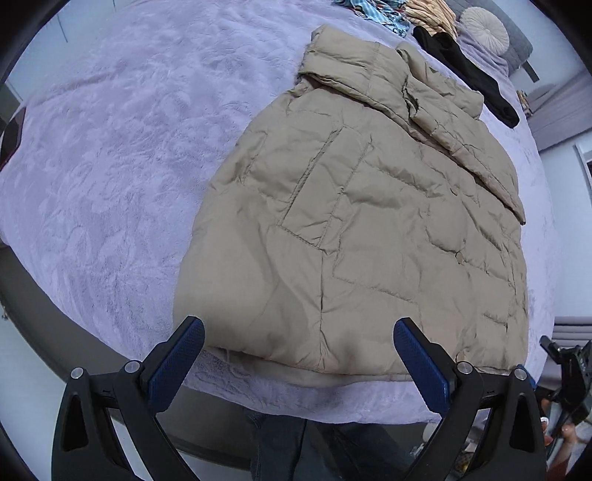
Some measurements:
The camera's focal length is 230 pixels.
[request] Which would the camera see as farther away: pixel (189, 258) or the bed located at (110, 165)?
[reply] bed located at (110, 165)
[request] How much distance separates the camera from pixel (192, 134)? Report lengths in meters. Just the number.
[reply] 0.201
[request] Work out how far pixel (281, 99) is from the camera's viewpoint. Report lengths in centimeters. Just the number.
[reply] 22.7
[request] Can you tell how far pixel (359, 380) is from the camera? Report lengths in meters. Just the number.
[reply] 0.159
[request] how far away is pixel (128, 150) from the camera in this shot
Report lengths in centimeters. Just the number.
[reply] 17.4
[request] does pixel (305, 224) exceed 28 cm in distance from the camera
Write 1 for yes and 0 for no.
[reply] 0
